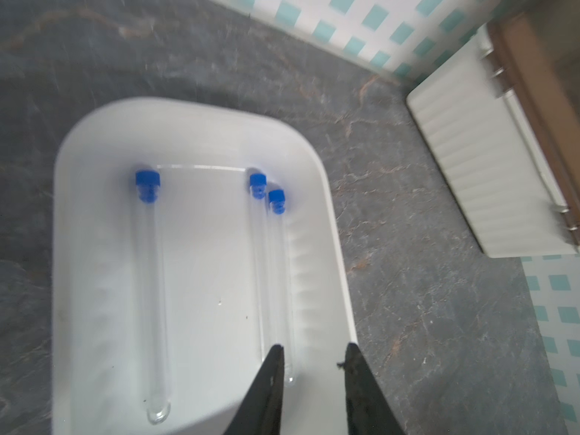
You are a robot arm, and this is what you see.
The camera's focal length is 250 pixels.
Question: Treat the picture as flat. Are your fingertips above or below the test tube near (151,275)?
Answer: below

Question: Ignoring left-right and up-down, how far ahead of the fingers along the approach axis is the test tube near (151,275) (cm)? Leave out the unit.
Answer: 7.9

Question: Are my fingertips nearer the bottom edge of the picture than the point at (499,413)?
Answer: no

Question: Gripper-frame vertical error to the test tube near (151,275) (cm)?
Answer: 2.7 down

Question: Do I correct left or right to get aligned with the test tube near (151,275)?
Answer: left

